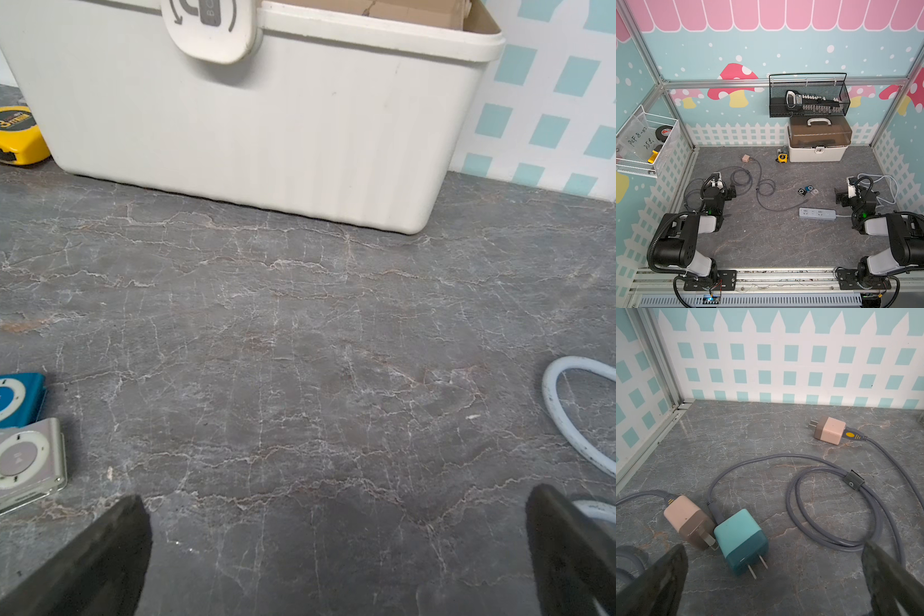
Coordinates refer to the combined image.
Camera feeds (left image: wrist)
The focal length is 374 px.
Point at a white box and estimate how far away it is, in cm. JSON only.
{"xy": [245, 118], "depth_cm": 24.6}
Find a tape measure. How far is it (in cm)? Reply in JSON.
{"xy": [7, 133], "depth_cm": 29.7}
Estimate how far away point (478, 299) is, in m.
0.272
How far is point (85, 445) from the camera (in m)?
0.176
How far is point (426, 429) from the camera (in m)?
0.202
